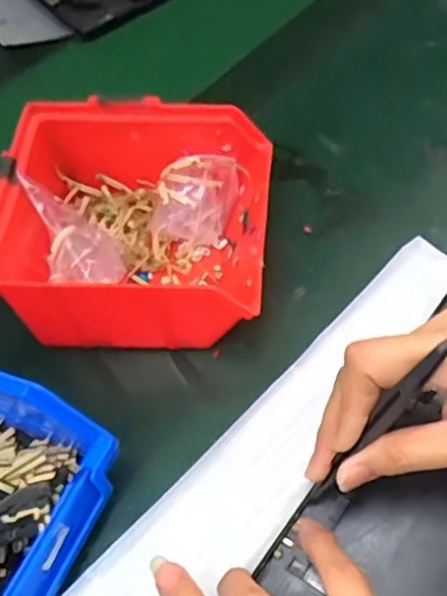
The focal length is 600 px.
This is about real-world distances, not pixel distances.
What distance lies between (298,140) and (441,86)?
0.12 meters

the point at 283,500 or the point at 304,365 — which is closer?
the point at 283,500

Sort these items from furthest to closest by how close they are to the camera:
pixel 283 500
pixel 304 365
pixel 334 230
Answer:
1. pixel 334 230
2. pixel 304 365
3. pixel 283 500

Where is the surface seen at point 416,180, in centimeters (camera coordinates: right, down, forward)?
(12.5, -7.5, 39.0)

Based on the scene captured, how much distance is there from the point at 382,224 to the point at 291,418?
14.7 cm

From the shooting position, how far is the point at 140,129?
14.27 inches

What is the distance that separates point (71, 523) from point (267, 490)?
0.298 ft

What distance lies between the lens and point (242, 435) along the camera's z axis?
303 mm

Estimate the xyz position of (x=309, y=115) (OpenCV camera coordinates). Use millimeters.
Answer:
(62, -122, 431)

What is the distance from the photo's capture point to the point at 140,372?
34.0 centimetres

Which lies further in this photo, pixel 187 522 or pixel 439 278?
pixel 439 278

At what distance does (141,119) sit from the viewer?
35.9cm

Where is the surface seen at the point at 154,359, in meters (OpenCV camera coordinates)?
(-0.037, 0.036, 0.342)

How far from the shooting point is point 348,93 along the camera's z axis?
0.44 metres

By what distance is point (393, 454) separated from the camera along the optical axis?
234 millimetres

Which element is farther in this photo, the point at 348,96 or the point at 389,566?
the point at 348,96

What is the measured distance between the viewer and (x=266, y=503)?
11.12 inches

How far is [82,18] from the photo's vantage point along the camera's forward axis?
1.776 feet

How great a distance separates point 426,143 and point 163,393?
0.24m

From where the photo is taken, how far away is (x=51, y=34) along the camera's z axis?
1.747 feet

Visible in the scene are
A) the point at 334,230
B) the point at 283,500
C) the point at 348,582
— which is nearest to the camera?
the point at 348,582

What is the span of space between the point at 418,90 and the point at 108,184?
0.740 ft

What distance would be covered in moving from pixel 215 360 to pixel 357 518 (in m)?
0.12
